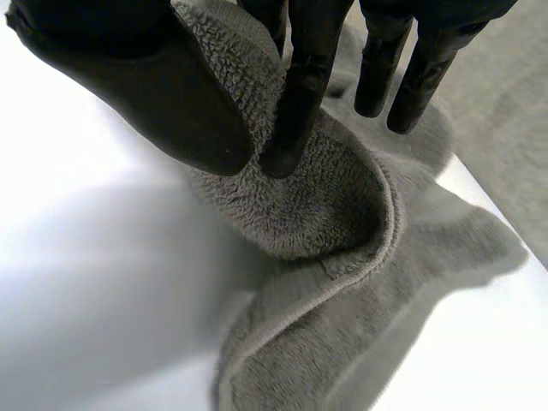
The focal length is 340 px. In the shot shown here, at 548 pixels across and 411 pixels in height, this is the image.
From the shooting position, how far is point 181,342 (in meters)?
0.225

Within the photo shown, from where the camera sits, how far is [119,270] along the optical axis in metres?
0.235

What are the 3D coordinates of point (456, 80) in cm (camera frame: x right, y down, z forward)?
(35.1, -23.0, 63.2)

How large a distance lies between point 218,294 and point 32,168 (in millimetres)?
165

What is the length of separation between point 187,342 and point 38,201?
0.144 m

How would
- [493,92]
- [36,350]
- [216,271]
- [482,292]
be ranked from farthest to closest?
1. [493,92]
2. [482,292]
3. [216,271]
4. [36,350]

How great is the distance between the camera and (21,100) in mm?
269

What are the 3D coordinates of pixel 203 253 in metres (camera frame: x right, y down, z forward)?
(-0.053, 0.040, 0.267)

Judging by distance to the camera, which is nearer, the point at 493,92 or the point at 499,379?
the point at 499,379

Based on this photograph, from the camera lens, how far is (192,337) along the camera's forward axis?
23.0cm

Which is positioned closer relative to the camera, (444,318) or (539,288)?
(444,318)

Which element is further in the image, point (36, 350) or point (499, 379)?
point (499, 379)

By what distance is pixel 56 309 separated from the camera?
20.8cm

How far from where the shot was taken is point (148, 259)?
0.809 feet

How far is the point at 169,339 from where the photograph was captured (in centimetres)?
22.3

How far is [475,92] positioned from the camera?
61.0 cm

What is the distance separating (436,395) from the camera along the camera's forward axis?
0.292 metres

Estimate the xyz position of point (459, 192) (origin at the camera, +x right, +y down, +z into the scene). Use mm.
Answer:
(304, -17, 541)

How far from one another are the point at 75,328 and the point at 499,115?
682mm

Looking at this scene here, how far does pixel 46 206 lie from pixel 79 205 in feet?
0.066

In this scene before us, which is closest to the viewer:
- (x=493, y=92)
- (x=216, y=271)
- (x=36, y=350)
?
(x=36, y=350)

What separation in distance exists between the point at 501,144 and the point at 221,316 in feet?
1.907

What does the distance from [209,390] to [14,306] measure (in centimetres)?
13.1
